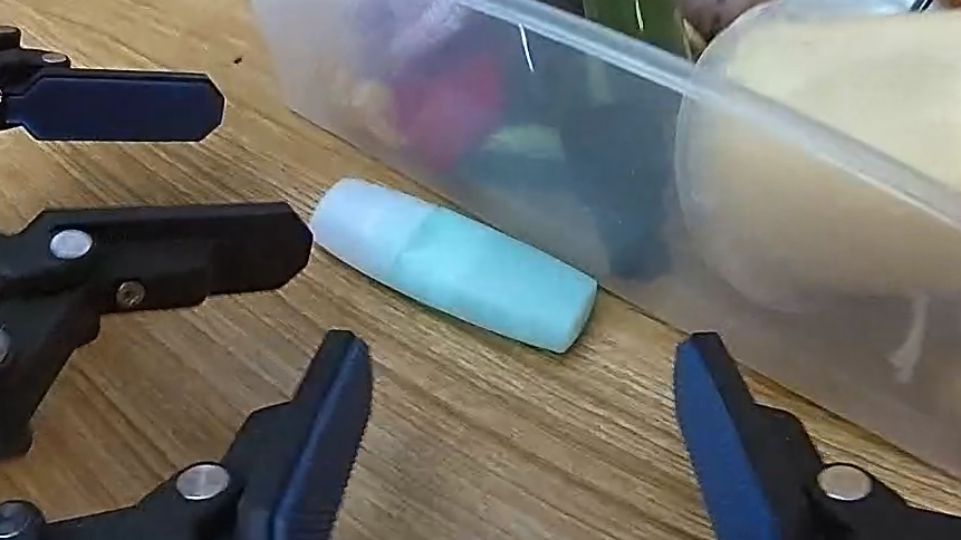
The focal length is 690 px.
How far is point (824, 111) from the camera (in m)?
0.11
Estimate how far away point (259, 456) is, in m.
0.08
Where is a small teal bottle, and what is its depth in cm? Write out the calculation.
Pixel: (445, 261)
Opposite edges: (431, 307), (471, 219)
Size in pixels = sqrt((471 - 431)**2 + (307 - 219)**2) = 97 px
Real size ~ 2.3 cm
Distance from the camera = focal length * real size / size in pixels = 690 * 2.3 / 97 = 16.4 cm
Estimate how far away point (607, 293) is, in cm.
16.5
